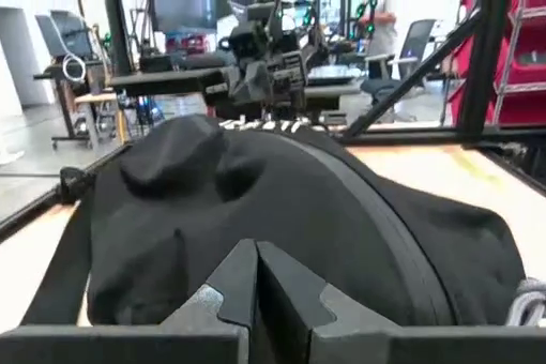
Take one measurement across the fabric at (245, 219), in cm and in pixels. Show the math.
Physical size ≈ 47.0 cm
Endpoints: (71, 219), (502, 221)
Size in pixels = √((502 − 71)² + (221 − 219)²) = 431 px
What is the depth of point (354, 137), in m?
0.74
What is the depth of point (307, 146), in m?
0.21
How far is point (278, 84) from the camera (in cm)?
58.8
